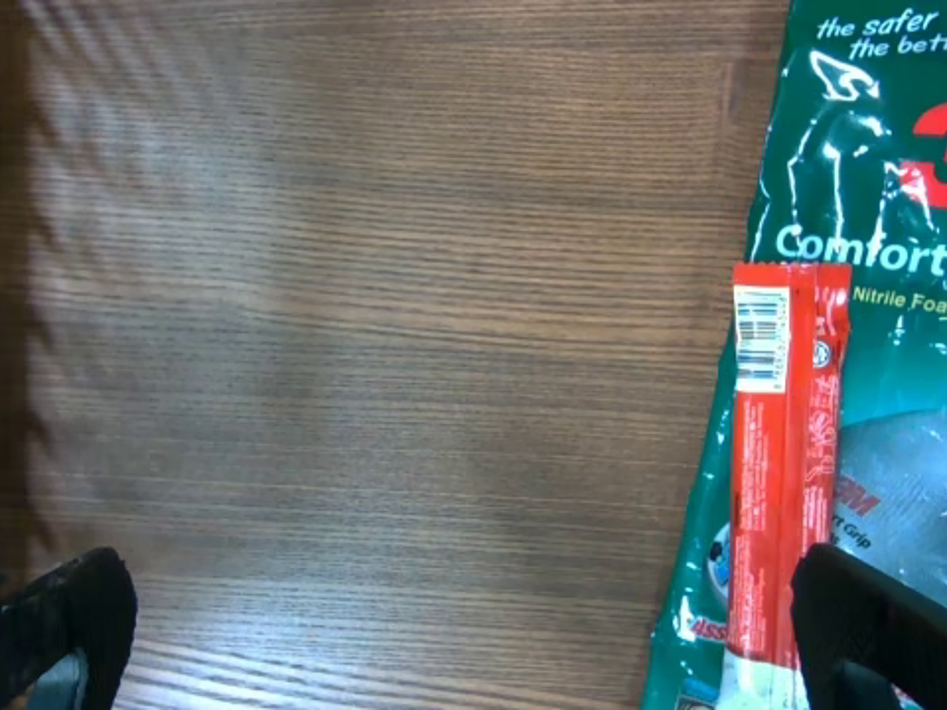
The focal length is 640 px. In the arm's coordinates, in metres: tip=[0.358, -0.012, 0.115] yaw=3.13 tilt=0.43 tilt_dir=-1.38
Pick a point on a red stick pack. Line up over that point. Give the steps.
Red stick pack: pixel (788, 294)
Where the gripper would land: (499, 442)
Gap right in the image ~ 0.087 m
Gap up in the image ~ 0.050 m
Image right, in the arm's axes = (cos(yaw), sin(yaw)) = (cos(3.13), sin(3.13)) = (-1.000, 0.012)
Image up, in the arm's axes = (-sin(yaw), cos(yaw)) = (-0.012, -1.000)
Move = gap right * image right + gap up * image up = 0.087 * (-1.000, 0.012) + 0.050 * (-0.012, -1.000) = (-0.088, -0.049) m
Target = tip + move = (0.358, -0.012) + (-0.088, -0.049) = (0.270, -0.061) m
Length of the move = sqrt((-0.088)**2 + (-0.049)**2) = 0.101 m
Lined up already (within 0.02 m)? 0.101 >= 0.02, so no
